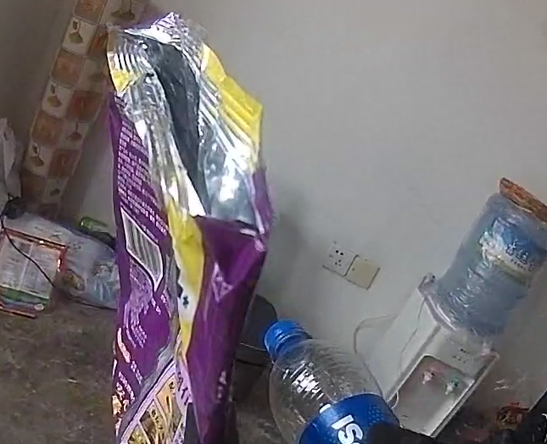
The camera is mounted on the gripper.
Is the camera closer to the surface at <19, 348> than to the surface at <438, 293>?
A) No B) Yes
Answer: B)
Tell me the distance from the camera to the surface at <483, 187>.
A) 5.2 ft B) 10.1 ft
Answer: A)
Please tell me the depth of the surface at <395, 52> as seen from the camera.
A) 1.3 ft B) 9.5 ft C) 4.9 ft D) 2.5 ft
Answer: C)
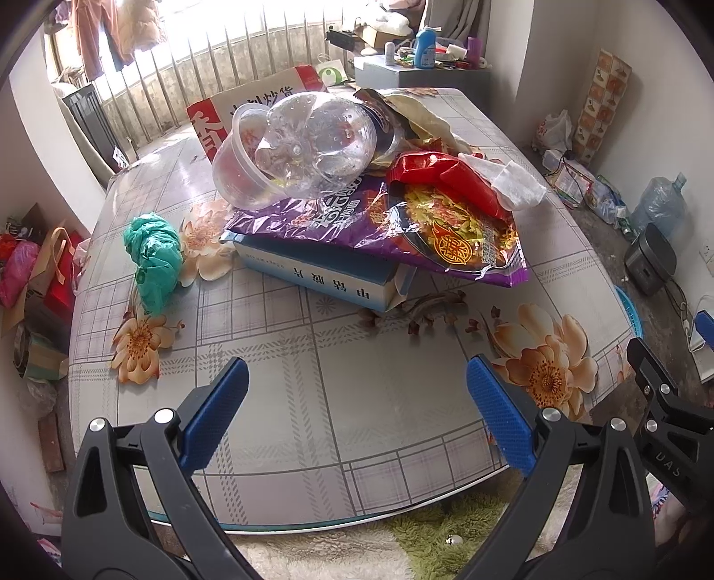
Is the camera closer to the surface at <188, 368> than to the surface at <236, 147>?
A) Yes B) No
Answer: B)
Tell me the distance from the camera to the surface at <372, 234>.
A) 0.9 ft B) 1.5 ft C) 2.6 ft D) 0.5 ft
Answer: D)
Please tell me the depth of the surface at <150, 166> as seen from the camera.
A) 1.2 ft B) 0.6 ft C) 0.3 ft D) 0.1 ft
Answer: A)
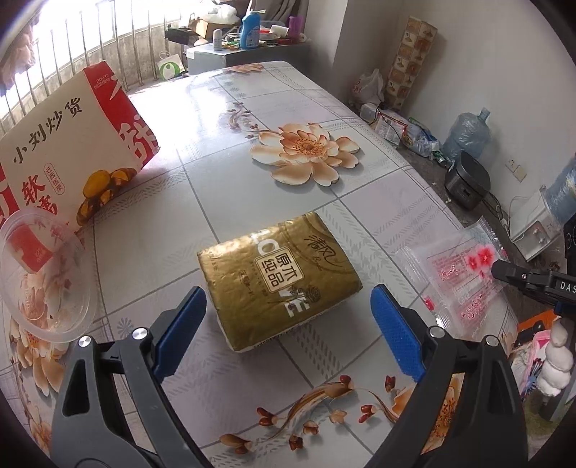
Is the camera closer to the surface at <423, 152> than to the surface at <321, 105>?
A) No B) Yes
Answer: A)
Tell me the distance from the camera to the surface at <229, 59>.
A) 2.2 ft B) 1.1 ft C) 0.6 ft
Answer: A)
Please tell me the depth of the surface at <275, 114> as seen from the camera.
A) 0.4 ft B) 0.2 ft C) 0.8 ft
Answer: C)
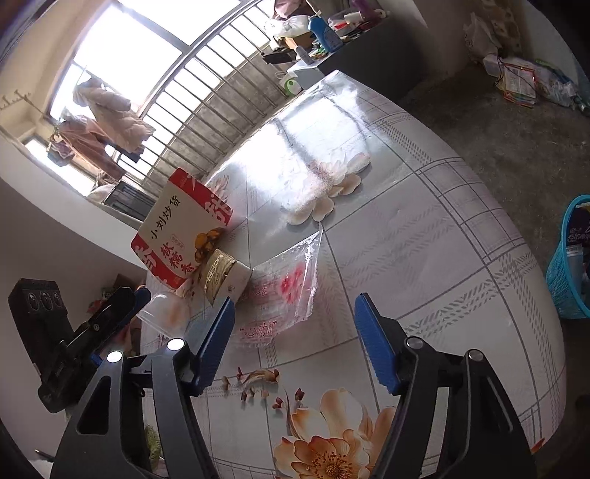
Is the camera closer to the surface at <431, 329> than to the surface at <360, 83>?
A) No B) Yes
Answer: B)
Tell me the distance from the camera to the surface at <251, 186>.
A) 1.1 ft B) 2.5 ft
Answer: A)
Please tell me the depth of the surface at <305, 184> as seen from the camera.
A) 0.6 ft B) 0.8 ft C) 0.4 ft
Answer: B)
